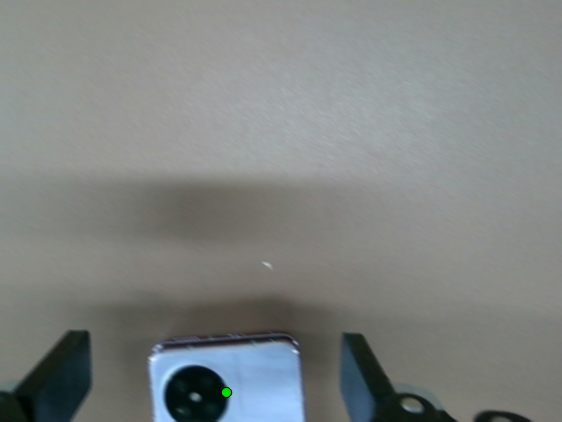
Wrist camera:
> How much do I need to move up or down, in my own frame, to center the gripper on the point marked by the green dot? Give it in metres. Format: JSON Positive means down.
{"down_m": 0.043}
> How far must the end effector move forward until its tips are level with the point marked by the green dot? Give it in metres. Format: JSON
{"result_m": 0.036}
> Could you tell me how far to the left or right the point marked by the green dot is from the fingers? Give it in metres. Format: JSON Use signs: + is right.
{"right_m": 0.002}
